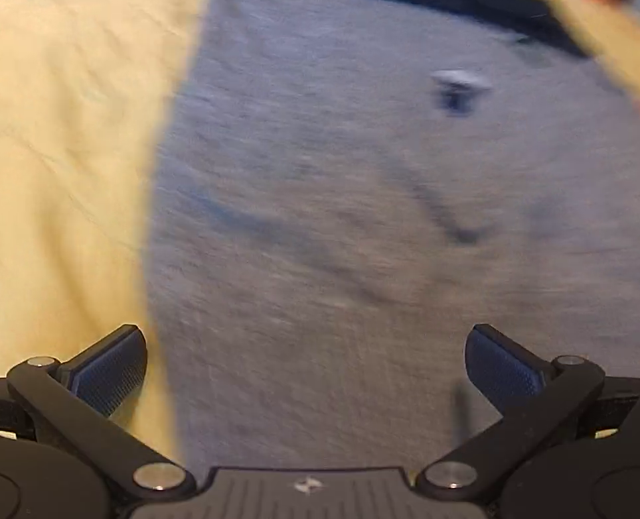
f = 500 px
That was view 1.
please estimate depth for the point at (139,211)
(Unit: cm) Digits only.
17.8

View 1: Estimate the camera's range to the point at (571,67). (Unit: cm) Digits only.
42.2

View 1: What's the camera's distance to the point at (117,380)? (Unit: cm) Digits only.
11.5

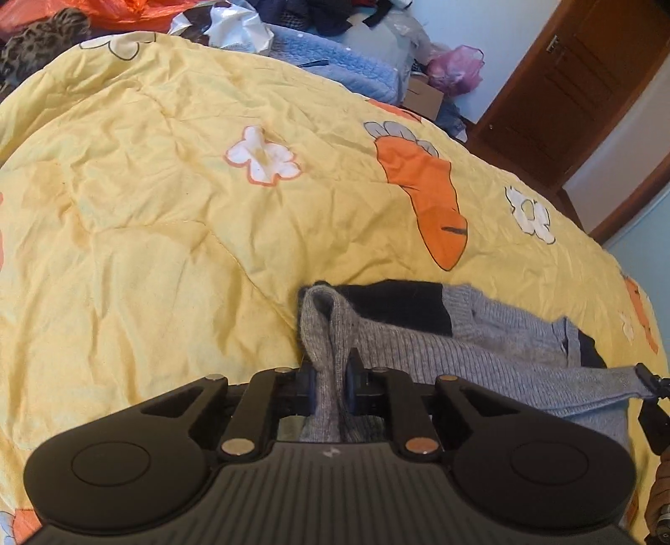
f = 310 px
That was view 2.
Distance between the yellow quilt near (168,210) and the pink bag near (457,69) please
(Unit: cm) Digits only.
174.8

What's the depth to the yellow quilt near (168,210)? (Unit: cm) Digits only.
18.2

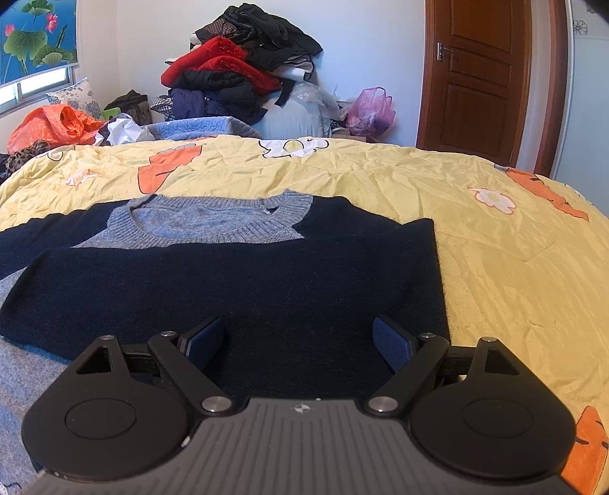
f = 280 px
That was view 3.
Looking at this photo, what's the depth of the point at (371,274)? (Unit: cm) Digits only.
16.2

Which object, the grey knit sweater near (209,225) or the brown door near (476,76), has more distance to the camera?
brown door

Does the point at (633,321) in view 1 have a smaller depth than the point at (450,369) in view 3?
No

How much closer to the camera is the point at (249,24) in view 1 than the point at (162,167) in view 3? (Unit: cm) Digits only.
7.1

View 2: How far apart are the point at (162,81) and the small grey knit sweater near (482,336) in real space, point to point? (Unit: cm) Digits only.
38.3

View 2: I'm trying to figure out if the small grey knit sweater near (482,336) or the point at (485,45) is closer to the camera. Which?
small grey knit sweater near (482,336)

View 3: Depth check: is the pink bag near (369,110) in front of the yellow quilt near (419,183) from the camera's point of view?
No

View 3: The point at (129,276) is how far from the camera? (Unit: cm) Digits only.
16.3

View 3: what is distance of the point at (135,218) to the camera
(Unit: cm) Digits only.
25.1

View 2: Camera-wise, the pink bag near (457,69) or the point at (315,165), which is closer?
point at (315,165)

